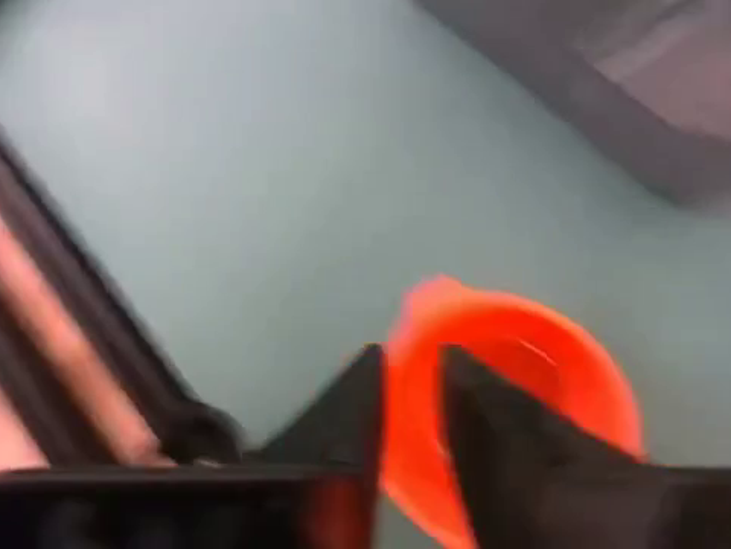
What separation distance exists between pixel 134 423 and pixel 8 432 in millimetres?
66

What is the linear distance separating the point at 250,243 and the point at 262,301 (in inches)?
1.06

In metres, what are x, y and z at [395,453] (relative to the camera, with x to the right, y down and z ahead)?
(0.010, 0.058, 0.158)

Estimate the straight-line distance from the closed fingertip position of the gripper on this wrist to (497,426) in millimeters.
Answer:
41

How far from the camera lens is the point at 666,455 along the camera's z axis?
181 mm

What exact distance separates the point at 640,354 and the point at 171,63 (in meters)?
0.24

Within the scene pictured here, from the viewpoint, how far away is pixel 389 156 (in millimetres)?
212

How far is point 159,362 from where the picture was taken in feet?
0.73

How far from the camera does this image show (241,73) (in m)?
0.23

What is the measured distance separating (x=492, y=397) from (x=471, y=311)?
0.274ft

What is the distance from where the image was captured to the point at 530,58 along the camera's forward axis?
201 mm

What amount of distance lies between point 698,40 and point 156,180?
0.24m

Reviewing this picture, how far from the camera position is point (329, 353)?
21.1 cm

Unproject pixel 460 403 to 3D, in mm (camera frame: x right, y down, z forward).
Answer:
(16, 22, 83)

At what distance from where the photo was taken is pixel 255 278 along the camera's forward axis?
0.724 feet

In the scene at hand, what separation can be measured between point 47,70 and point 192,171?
10.4 cm

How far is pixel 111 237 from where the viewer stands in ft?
0.78

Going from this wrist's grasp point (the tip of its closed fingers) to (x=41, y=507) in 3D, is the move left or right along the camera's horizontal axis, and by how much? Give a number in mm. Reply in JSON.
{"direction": "left", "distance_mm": 34}

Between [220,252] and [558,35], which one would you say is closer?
[558,35]

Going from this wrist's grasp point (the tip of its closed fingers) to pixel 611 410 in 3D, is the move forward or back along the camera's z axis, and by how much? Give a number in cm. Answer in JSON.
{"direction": "forward", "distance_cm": 3.9}

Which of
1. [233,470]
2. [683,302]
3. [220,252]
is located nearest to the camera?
[233,470]

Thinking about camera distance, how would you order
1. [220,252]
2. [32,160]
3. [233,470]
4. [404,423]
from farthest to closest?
[32,160] → [220,252] → [404,423] → [233,470]

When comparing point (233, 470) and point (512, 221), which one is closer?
point (233, 470)

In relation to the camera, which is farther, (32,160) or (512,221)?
(32,160)

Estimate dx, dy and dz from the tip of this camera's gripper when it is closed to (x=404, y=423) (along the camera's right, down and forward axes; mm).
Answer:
(2, 28, 52)

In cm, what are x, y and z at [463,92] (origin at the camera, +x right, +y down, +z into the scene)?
(4.1, -7.6, 20.7)

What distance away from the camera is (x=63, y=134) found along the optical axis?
0.25 meters
